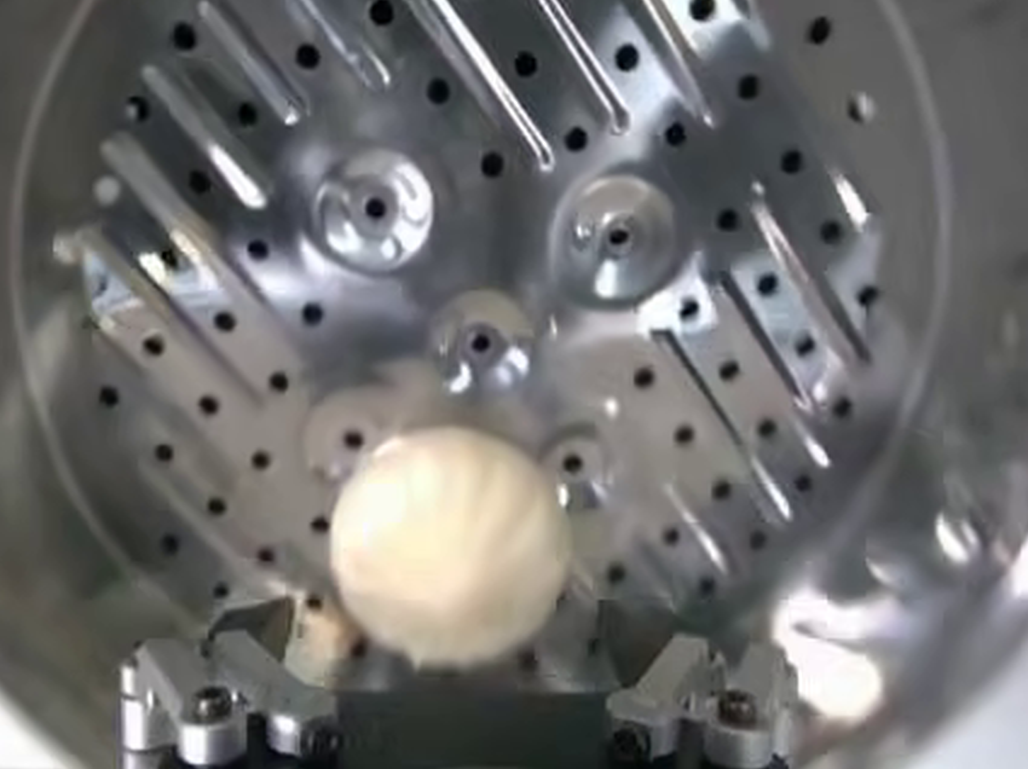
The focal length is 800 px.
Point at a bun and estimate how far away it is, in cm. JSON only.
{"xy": [446, 542], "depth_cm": 22.9}
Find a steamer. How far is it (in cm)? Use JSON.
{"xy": [983, 467], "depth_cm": 22.0}
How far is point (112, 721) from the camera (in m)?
0.240
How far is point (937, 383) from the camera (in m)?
0.238
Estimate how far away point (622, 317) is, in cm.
24.0
